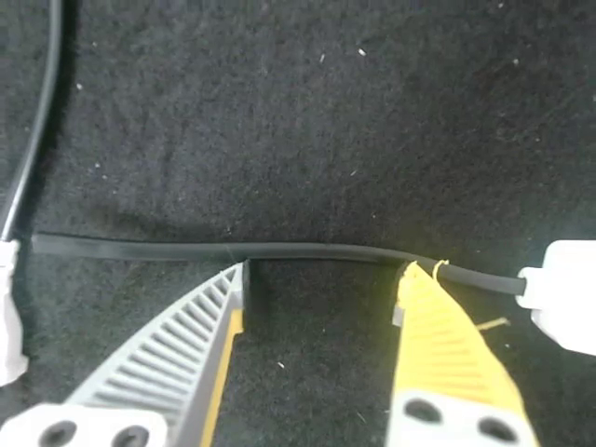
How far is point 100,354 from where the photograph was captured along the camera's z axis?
12.5 centimetres

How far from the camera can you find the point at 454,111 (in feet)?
0.381

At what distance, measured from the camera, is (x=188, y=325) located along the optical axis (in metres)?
0.091

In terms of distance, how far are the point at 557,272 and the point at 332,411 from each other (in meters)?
0.076

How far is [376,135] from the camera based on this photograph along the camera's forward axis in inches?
4.57

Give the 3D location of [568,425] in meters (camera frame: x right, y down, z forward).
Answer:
(0.092, 0.068, 0.138)

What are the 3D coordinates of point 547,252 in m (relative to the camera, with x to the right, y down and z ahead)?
(0.073, 0.010, 0.119)

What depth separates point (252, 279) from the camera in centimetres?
12.3

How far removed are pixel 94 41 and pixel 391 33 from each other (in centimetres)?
7.6

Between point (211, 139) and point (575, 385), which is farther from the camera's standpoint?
point (575, 385)

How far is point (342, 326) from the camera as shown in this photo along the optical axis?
0.127 metres

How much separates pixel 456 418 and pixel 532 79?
0.092 meters

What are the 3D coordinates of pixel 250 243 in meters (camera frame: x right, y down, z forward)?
(-0.010, 0.008, 0.120)

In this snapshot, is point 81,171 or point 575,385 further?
point 575,385

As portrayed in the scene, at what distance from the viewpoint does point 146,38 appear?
0.355 ft

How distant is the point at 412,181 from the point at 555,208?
0.143 feet

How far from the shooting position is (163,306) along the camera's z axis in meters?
0.123

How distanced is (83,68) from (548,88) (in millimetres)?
124

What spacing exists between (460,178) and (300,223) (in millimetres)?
47

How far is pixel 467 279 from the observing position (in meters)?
0.121
